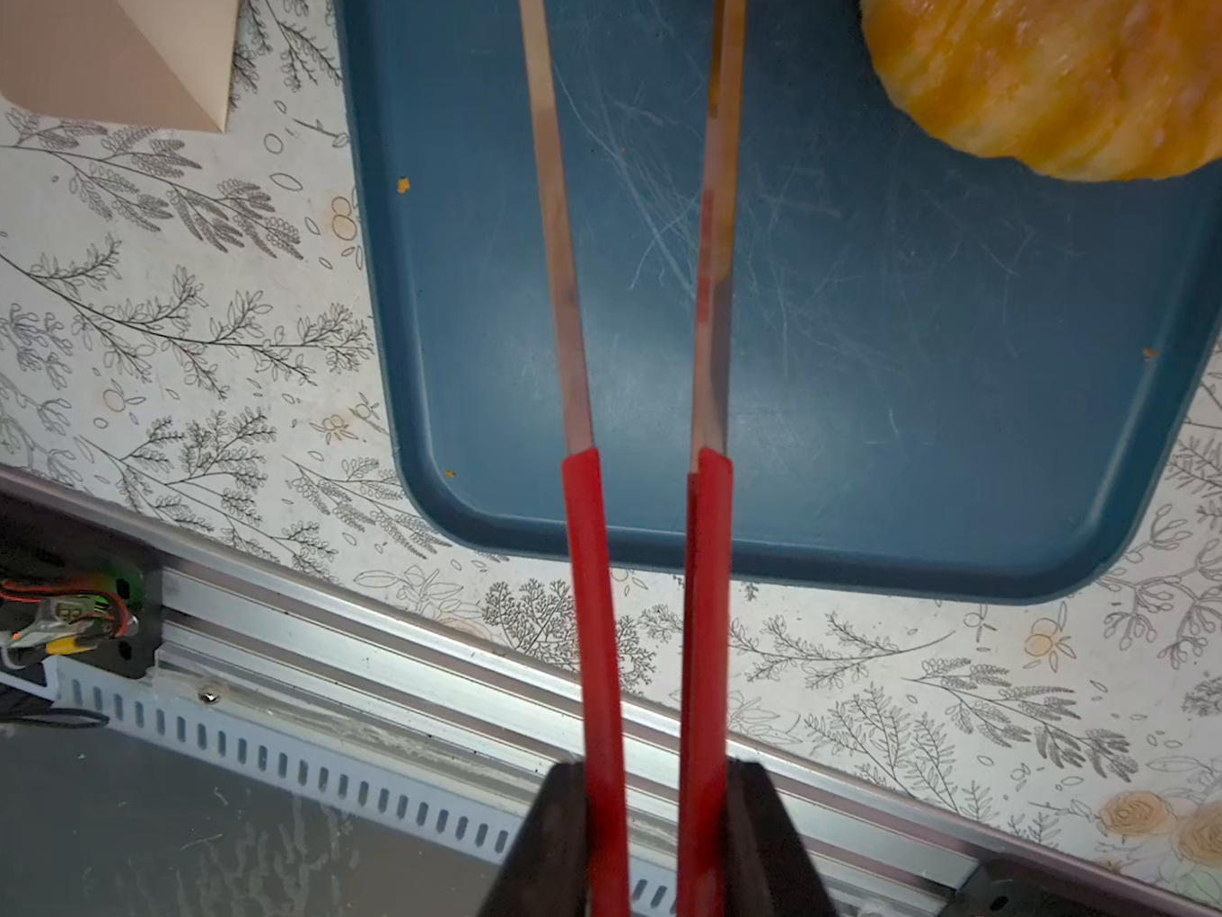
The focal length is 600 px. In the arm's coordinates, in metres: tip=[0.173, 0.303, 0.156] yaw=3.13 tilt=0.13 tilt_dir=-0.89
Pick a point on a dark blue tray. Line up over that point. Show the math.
Dark blue tray: pixel (974, 314)
Going straight down, the gripper lands at: (646, 809)
Gap right in the image ≈ 0.096 m
Gap up in the image ≈ 0.053 m
Image right, in the arm's axes = (cos(yaw), sin(yaw)) = (cos(3.13), sin(3.13)) = (-1.000, 0.012)
Image up, in the arm's axes = (-sin(yaw), cos(yaw)) = (-0.012, -1.000)
Move = gap right × image right + gap up × image up = 0.096 × (-1.000, 0.012) + 0.053 × (-0.012, -1.000) = (-0.097, -0.052) m
Goal = tip + move = (0.173, 0.303) + (-0.097, -0.052) = (0.076, 0.251) m
Length of the move = √((-0.097)² + (-0.052)²) = 0.110 m
Lined up before the move (within 0.02 m)? 0.110 ≥ 0.02, so no
